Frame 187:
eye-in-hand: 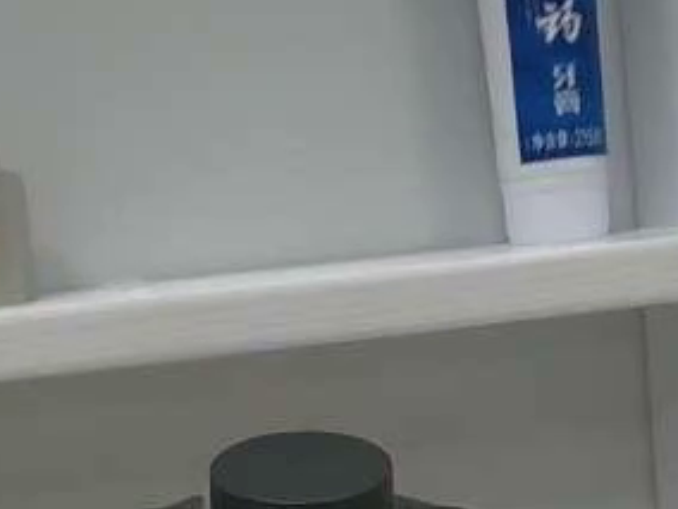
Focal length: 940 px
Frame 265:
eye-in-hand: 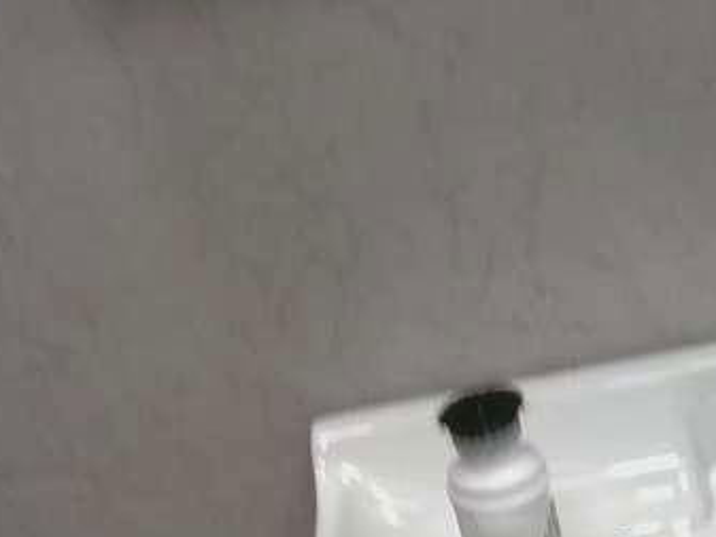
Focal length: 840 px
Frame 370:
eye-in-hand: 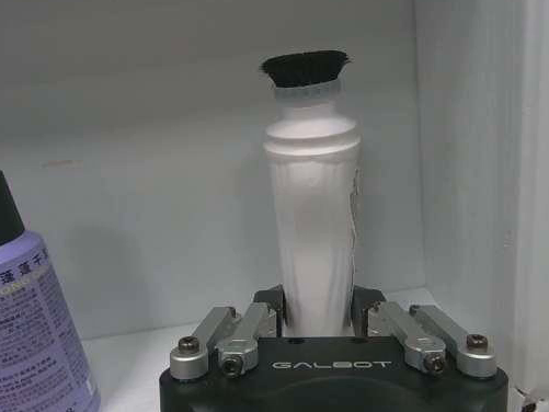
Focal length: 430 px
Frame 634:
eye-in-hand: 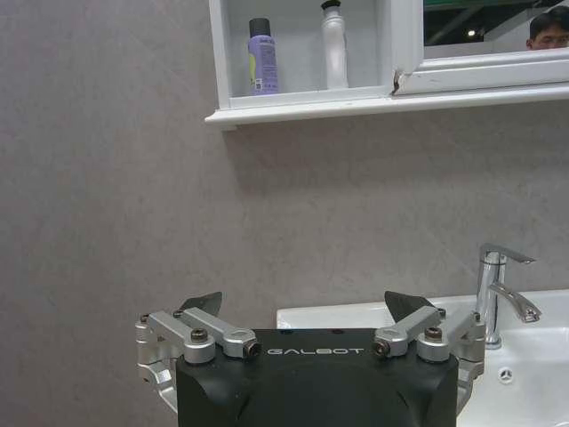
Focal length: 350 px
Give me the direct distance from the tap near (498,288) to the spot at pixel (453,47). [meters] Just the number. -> 0.417
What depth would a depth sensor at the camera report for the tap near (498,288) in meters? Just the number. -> 0.598
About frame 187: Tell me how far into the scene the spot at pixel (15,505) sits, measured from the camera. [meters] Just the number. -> 0.319
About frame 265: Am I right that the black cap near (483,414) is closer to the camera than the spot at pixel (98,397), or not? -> Yep.
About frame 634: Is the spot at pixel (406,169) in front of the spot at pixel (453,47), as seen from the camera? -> Nope.
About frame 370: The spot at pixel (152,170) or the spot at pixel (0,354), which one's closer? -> spot at pixel (0,354)
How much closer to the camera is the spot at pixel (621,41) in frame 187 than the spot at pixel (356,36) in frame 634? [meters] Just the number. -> 0.318
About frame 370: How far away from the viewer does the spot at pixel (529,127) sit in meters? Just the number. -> 0.128
